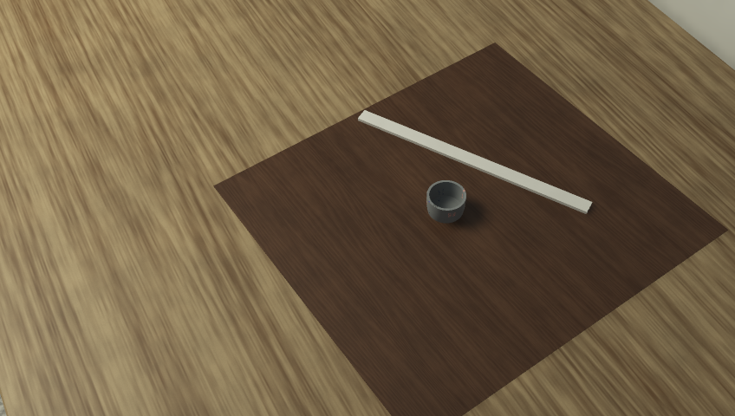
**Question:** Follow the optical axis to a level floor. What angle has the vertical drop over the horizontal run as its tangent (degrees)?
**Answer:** 51 deg

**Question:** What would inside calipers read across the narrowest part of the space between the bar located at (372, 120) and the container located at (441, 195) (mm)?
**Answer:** 48 millimeters

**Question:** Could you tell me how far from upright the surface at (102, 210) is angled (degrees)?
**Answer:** 90 deg

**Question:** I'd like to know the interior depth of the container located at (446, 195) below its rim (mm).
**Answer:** 21 millimeters

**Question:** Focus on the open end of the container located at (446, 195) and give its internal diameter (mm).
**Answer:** 37 millimeters

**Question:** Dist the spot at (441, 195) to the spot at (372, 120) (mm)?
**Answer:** 138 millimeters

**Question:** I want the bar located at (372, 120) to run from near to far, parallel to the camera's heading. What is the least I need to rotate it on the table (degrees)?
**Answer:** 57 deg

